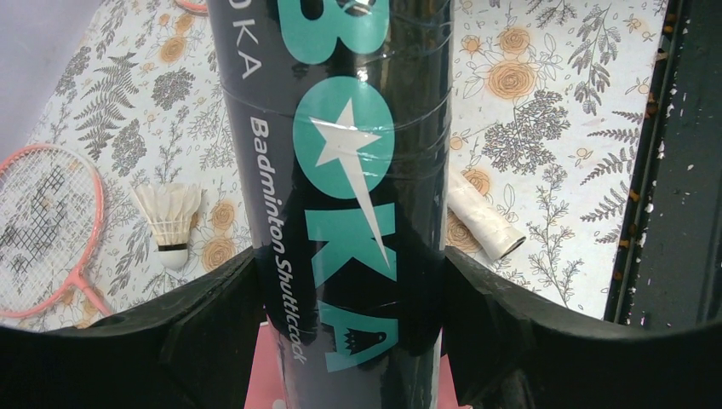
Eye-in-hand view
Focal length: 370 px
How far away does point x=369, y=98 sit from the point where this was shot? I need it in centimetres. About 8.0cm.
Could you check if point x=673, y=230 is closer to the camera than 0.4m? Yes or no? Yes.
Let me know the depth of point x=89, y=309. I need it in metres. About 0.393m.
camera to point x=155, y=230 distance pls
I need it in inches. About 13.9in.
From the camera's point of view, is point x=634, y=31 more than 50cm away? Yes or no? No.
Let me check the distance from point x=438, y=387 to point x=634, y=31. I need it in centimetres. About 34.8cm.
